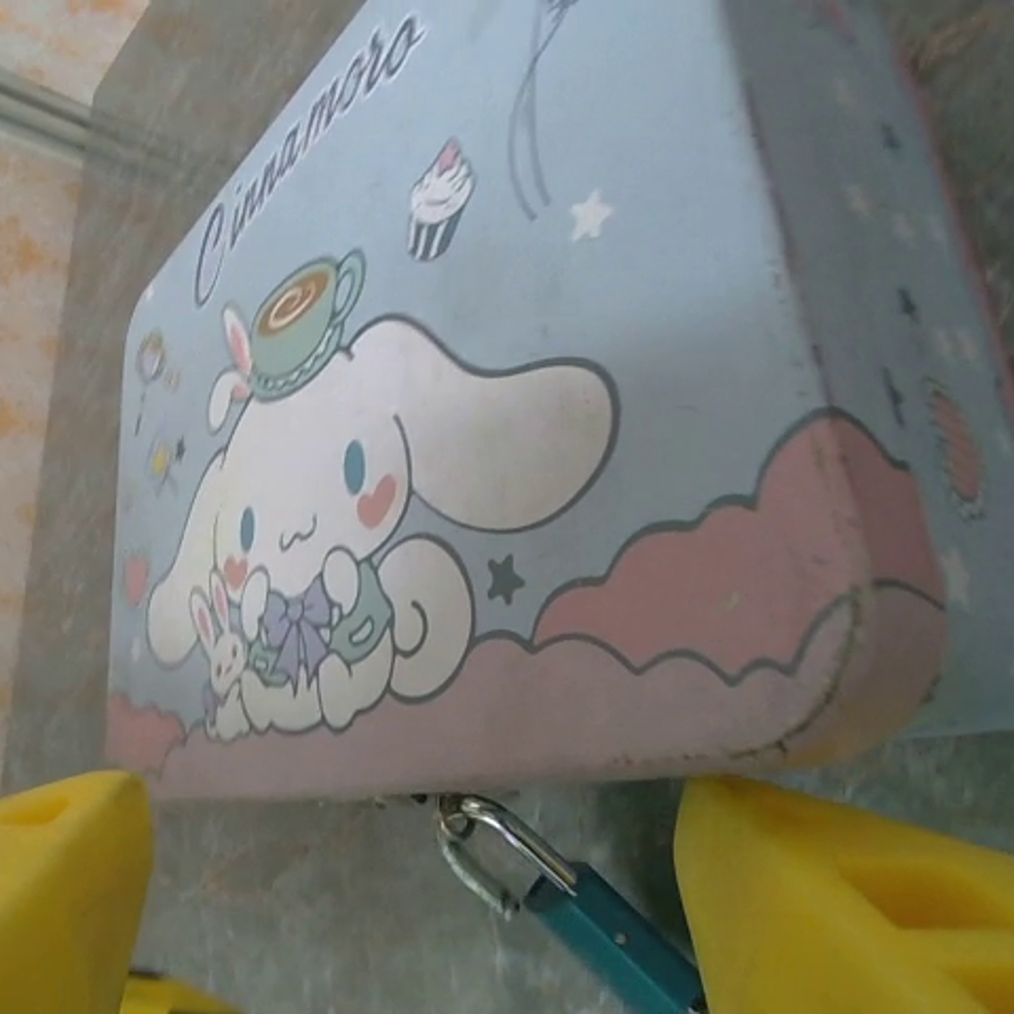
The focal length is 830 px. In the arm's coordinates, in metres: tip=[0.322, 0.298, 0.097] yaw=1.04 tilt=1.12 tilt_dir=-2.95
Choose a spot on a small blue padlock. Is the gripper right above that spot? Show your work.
Small blue padlock: at (569, 898)
Spot straight below the gripper: (452, 808)
Offset right in the picture ~ -0.027 m (measured parallel to the ground, though from here the point appears right of the landing spot)
Offset up in the picture ~ -0.018 m
Picture right, in the arm's axes = (cos(yaw), sin(yaw)) = (cos(1.04), sin(1.04)) = (0.506, 0.862)
Picture up, in the arm's axes = (-sin(yaw), cos(yaw)) = (-0.862, 0.506)
Move = offset right * picture right + offset up * picture up = -0.027 * (0.506, 0.862) + (-0.018) * (-0.862, 0.506) = (0.002, -0.032) m
Target = tip + move = (0.322, 0.298) + (0.002, -0.032) = (0.324, 0.266) m
Length of the move = sqrt(0.002**2 + (-0.032)**2) = 0.032 m
Lined up (within 0.02 m)? 0.032 >= 0.02, so no
